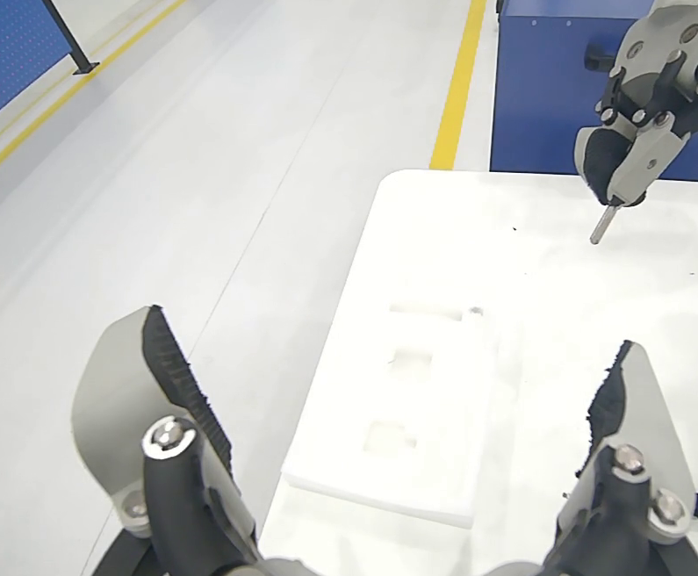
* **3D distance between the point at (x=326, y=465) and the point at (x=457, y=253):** 0.36 m
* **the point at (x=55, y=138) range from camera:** 2.54 m
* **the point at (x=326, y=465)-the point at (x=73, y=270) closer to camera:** The point at (x=326, y=465)
